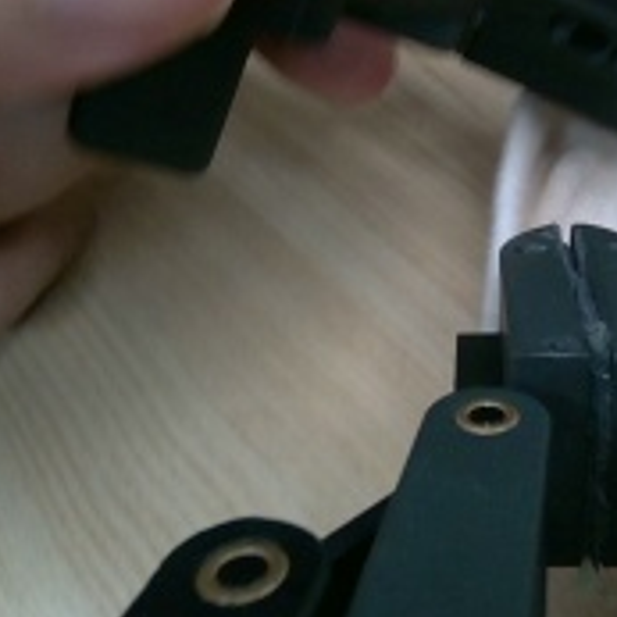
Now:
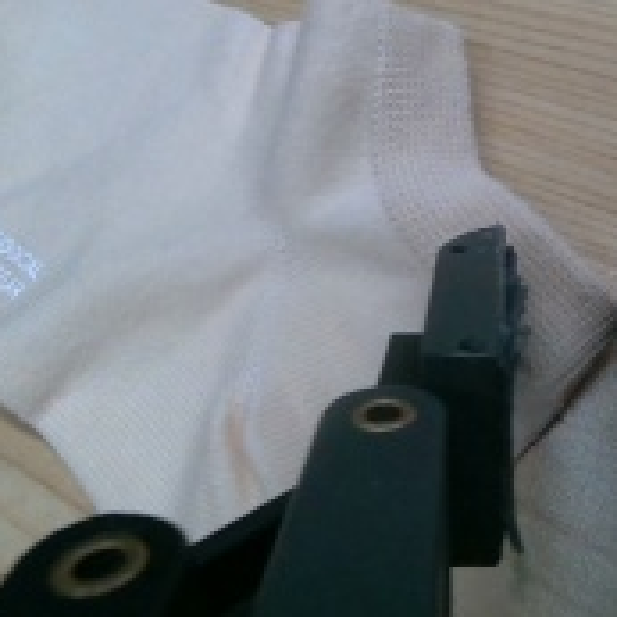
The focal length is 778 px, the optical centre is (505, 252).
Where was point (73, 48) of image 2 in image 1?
out of view
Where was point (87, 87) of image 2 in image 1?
out of view
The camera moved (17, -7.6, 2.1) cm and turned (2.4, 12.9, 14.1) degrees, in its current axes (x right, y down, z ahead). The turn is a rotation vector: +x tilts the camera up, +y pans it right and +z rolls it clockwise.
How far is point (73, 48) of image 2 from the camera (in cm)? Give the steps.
Same point in image 1: out of view, so can't triangulate
Estimated depth: about 15.9 cm
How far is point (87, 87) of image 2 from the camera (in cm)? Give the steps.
Same point in image 1: out of view, so can't triangulate
Estimated depth: about 15.3 cm
